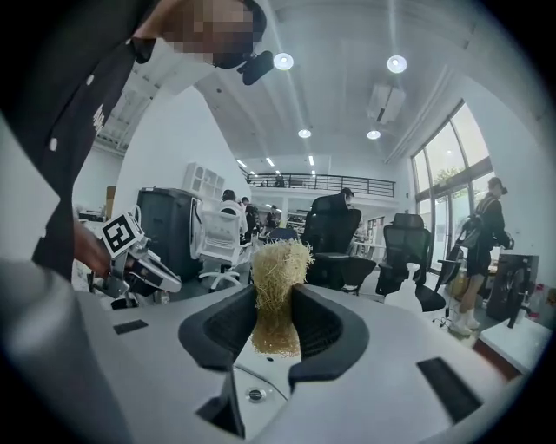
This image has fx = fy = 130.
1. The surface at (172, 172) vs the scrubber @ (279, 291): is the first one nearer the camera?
No
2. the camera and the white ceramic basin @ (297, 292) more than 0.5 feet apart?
Not in this picture
